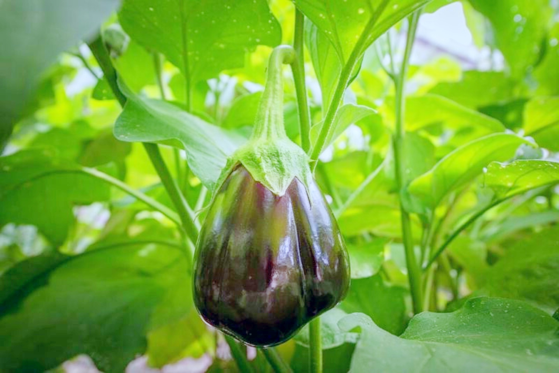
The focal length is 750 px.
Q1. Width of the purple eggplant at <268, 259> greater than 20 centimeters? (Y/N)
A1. N

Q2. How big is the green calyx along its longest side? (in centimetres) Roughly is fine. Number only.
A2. 10

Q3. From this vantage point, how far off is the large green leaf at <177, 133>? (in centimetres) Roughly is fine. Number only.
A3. 58

